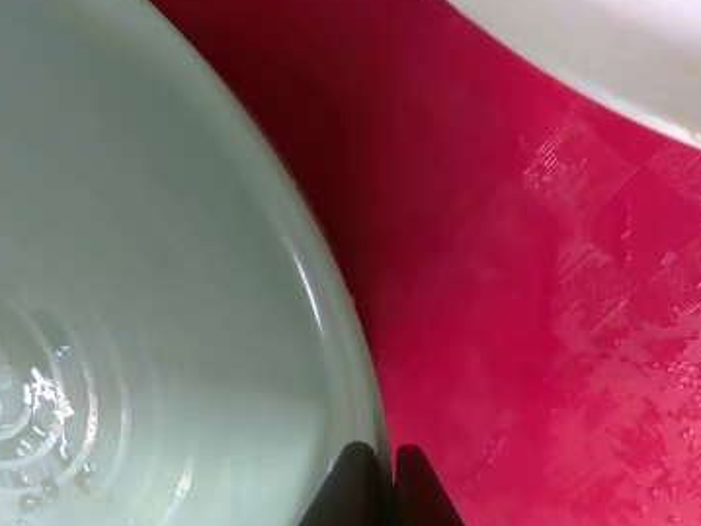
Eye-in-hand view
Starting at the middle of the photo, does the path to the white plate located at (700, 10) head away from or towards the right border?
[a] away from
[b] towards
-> b
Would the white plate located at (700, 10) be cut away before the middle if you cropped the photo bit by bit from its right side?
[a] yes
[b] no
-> a
